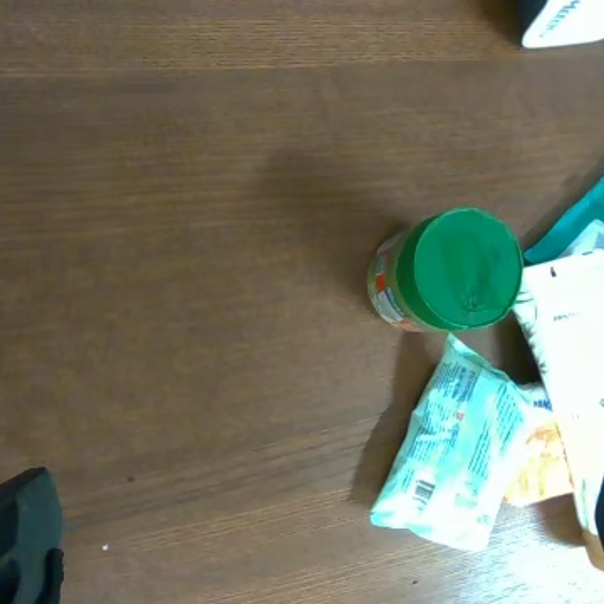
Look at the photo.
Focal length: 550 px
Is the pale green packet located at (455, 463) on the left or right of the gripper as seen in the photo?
Right.

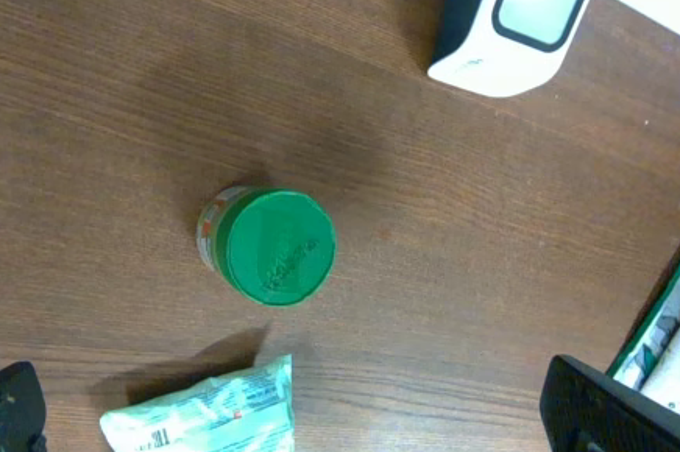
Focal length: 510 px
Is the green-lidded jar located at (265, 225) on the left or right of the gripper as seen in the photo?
Left.

